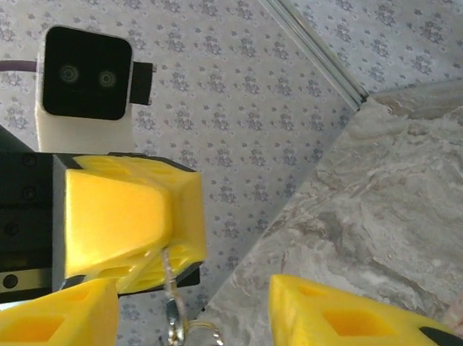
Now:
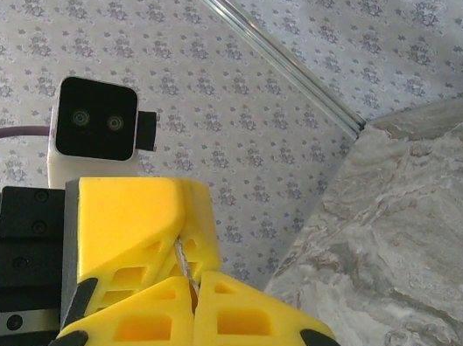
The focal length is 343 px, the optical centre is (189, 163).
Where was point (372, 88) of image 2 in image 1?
[380, 61]
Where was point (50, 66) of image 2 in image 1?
[54, 12]
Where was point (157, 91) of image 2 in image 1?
[163, 46]
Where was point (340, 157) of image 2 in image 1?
[338, 128]
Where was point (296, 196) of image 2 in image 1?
[291, 162]
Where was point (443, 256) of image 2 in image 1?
[422, 232]
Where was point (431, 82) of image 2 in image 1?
[440, 61]
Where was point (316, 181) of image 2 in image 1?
[312, 149]
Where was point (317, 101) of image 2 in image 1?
[323, 69]
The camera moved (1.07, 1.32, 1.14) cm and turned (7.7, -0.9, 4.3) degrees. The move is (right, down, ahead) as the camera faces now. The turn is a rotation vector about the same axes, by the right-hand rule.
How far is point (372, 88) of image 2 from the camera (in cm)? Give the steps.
In image 1: (380, 61)
Lens distortion: small
With the camera's turn undone = (380, 61) rotated by (-7.7, 0.9, -4.3) degrees = (374, 95)
Shift in y = 95 - 88 = 7 px, too small to triangulate
Depth by eye ≈ 75.9 cm
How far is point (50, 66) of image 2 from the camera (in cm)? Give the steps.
In image 1: (54, 12)
Lens distortion: small
With the camera's turn undone = (54, 12) rotated by (-7.7, 0.9, -4.3) degrees = (57, 75)
Shift in y = 75 - 66 = 9 px, too small to triangulate
Depth by eye ≈ 71.8 cm
